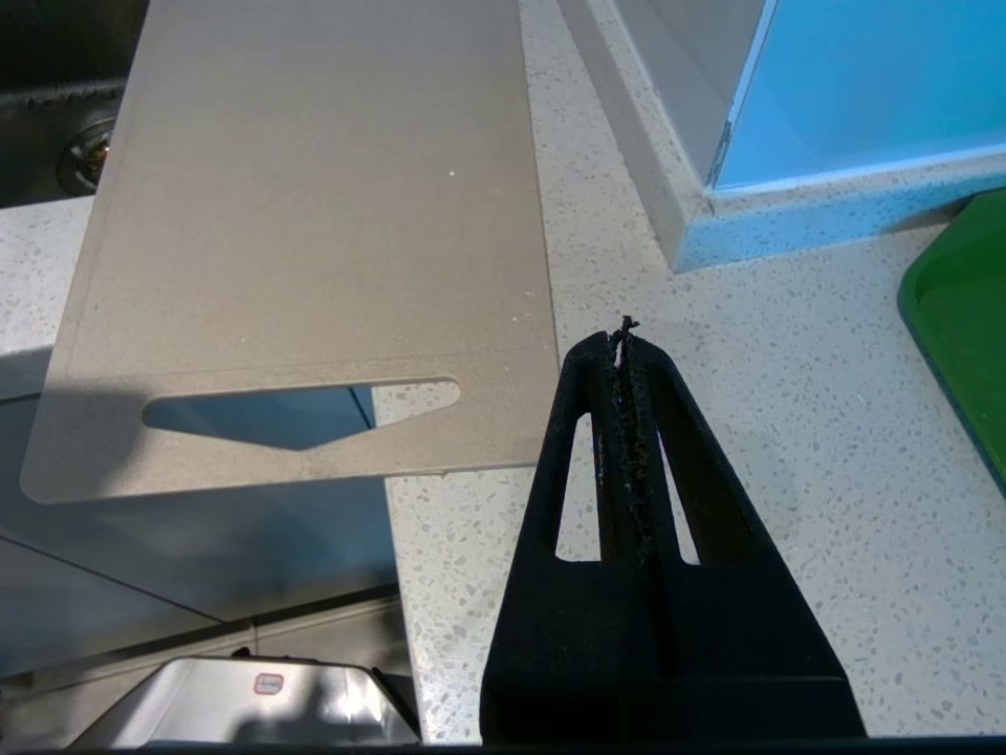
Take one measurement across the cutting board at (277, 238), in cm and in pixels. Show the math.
True size ≈ 24.2 cm
Edge pixels: (79, 254), (541, 217)
Size in pixels = √((541 - 79)² + (254 - 217)²) = 463 px
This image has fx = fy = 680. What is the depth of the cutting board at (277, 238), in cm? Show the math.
Distance from the camera = focal length · true size / size in pixels = 680 · 24.2 / 463 = 35.5 cm
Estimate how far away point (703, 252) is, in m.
0.354
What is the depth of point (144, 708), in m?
0.742
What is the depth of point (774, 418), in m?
0.326
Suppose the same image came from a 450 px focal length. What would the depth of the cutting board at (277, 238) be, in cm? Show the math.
Distance from the camera = focal length · true size / size in pixels = 450 · 24.2 / 463 = 23.5 cm
